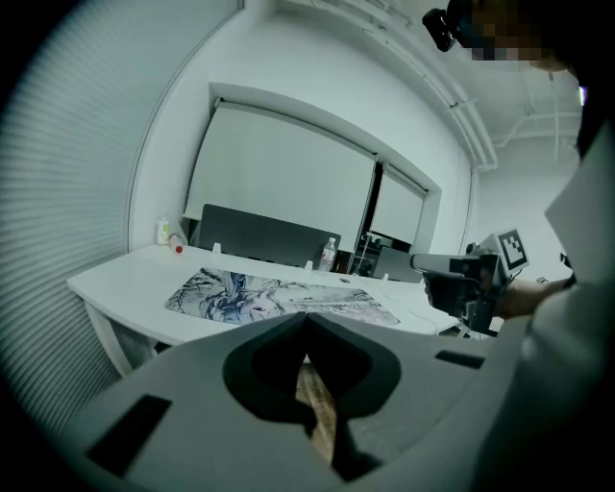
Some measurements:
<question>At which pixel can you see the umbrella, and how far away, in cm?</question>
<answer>I'd need a view that shows the umbrella, and this one doesn't.</answer>
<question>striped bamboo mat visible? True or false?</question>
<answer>false</answer>
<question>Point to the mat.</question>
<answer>x=280, y=294</answer>
